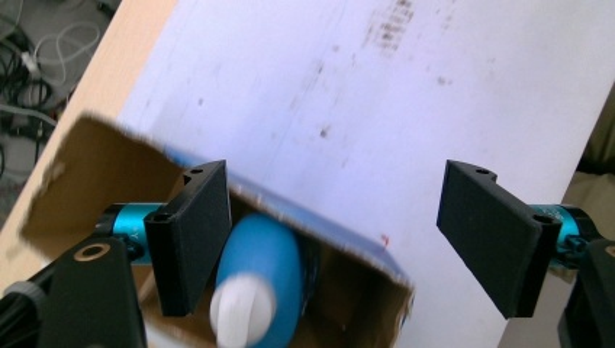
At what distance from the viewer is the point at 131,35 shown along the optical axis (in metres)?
0.421

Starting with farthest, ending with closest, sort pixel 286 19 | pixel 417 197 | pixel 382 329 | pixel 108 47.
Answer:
pixel 108 47
pixel 286 19
pixel 417 197
pixel 382 329

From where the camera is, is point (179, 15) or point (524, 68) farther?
point (179, 15)

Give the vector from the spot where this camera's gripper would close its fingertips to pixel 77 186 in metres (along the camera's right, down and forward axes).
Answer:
(-0.189, 0.002, 0.130)

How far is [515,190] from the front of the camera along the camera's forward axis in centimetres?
33.1

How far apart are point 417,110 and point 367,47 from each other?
9.4 centimetres

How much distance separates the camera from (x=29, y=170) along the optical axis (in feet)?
3.713

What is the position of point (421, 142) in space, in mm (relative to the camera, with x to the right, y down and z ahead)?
(125, -34, 347)

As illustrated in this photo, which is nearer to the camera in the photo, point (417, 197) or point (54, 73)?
point (417, 197)

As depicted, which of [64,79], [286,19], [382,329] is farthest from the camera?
[64,79]

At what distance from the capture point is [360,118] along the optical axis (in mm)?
357

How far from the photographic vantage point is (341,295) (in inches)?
13.28

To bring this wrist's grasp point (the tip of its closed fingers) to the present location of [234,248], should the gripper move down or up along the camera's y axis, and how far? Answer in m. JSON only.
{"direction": "down", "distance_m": 0.038}

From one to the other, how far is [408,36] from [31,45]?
58.55 inches

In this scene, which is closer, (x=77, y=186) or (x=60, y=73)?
(x=77, y=186)

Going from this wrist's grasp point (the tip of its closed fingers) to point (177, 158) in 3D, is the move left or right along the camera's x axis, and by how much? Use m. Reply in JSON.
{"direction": "left", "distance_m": 0.095}

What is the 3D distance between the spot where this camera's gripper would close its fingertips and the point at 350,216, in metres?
0.241

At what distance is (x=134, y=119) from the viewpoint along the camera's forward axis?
0.388 metres

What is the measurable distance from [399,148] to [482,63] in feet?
0.436

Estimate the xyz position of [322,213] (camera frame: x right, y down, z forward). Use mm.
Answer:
(17, 45, 351)

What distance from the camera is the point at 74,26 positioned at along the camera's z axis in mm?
1189

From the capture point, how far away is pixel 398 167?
34.8 cm

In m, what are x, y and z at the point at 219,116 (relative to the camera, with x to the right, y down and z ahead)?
(-0.105, -0.068, 0.376)

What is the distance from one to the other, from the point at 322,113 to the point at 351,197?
0.102 meters

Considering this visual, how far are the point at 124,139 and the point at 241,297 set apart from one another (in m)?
0.189

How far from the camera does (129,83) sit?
41.2cm

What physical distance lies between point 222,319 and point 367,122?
0.264 meters
